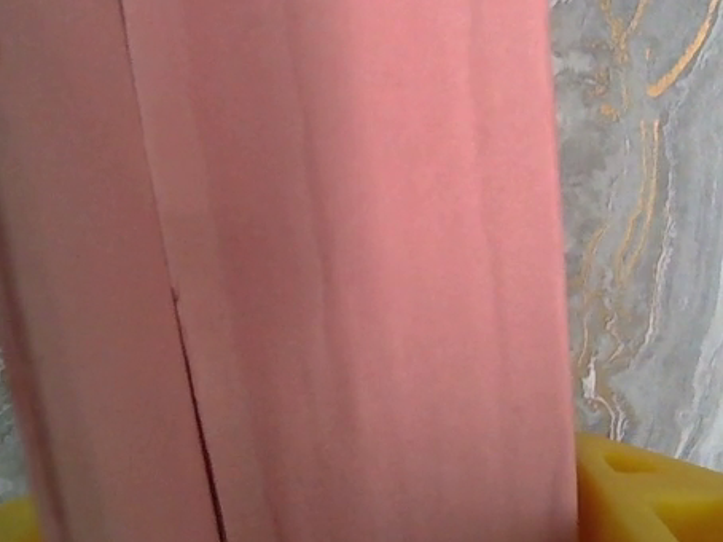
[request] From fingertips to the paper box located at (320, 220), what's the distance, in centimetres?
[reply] 5.2 cm.
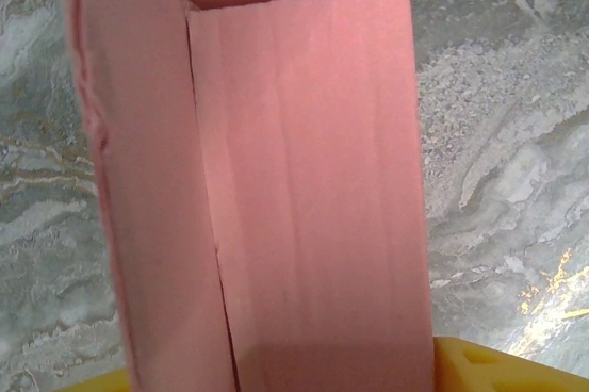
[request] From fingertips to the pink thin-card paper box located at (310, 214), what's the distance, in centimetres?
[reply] 3.8 cm.
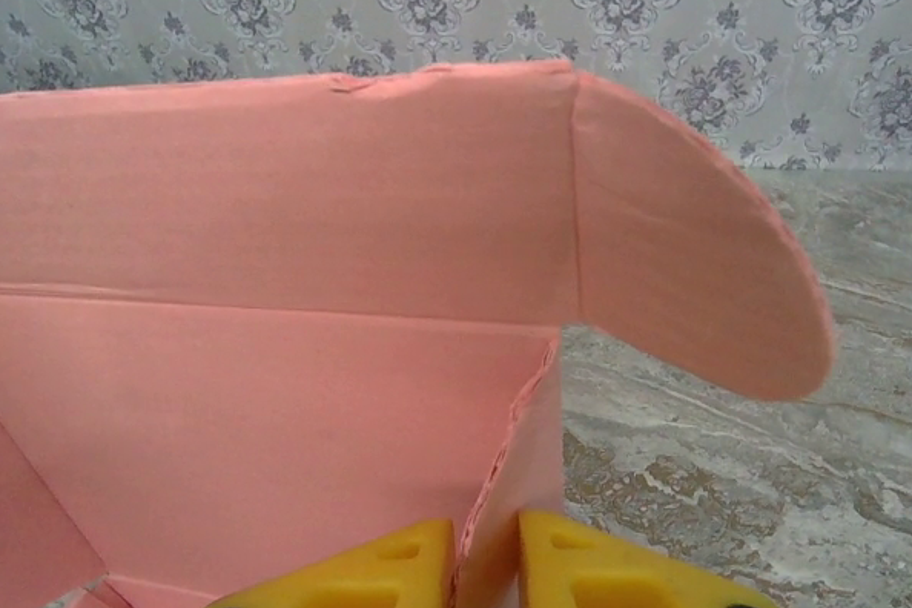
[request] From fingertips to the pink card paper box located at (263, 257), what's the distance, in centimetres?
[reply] 5.6 cm.
